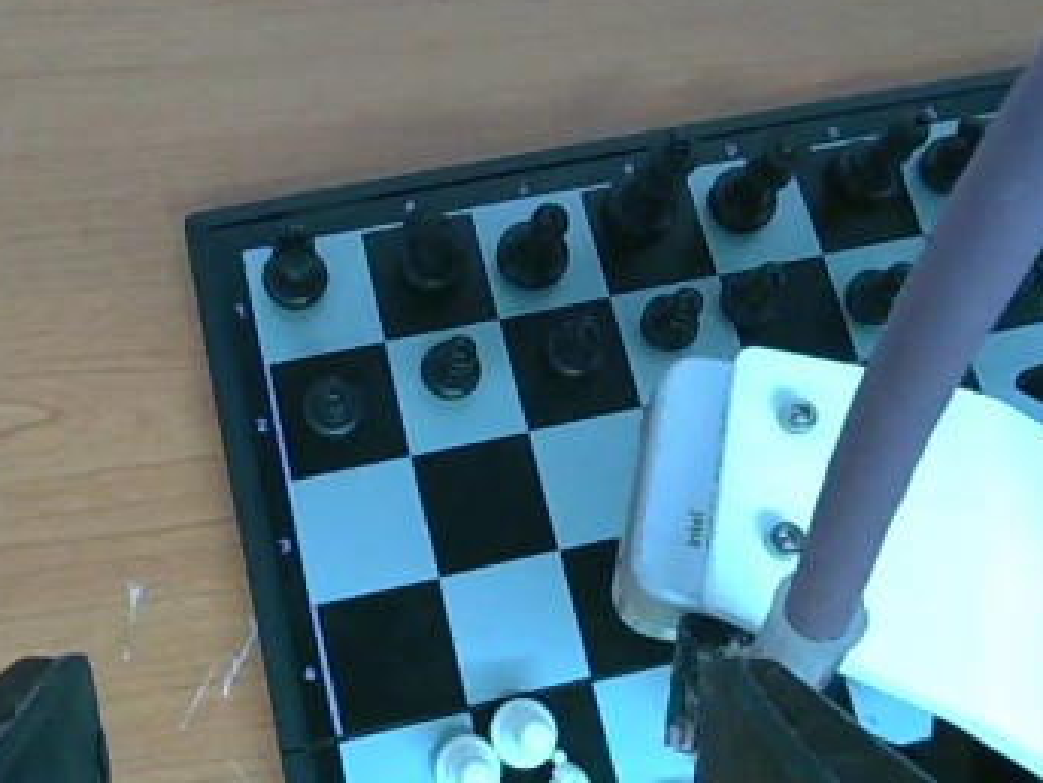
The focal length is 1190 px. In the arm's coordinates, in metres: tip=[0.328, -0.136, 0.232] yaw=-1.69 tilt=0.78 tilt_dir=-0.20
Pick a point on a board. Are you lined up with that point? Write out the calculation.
Board: at (425, 553)
Going straight down, the gripper lands at: (334, 728)
Offset right in the picture ≈ 0.022 m
Offset up in the picture ≈ 0.042 m
Picture right, in the arm's axes = (cos(yaw), sin(yaw)) = (cos(-1.69), sin(-1.69)) = (-0.119, -0.993)
Picture up, in the arm's axes = (-sin(yaw), cos(yaw)) = (0.993, -0.119)
Move = offset right × picture right + offset up × picture up = 0.022 × (-0.119, -0.993) + 0.042 × (0.993, -0.119) = (0.039, -0.027) m
Goal = tip + move = (0.328, -0.136) + (0.039, -0.027) = (0.367, -0.163) m
Length of the move = √(0.039² + (-0.027)²) = 0.047 m
Lined up (within 0.02 m)? 0.047 ≥ 0.02, so no
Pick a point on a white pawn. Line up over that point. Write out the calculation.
White pawn: at (468, 769)
Going straight down, the gripper lands at: (334, 728)
Offset right in the picture ≈ 0.031 m
Offset up in the picture ≈ -0.009 m
Picture right, in the arm's axes = (cos(yaw), sin(yaw)) = (cos(-1.69), sin(-1.69)) = (-0.119, -0.993)
Picture up, in the arm's axes = (-sin(yaw), cos(yaw)) = (0.993, -0.119)
Move = offset right × picture right + offset up × picture up = 0.031 × (-0.119, -0.993) + (-0.009) × (0.993, -0.119) = (-0.013, -0.030) m
Goal = tip + move = (0.328, -0.136) + (-0.013, -0.030) = (0.315, -0.166) m
Length of the move = √((-0.013)² + (-0.030)²) = 0.033 m
Lined up before moving (within 0.02 m)? 0.033 ≥ 0.02, so no
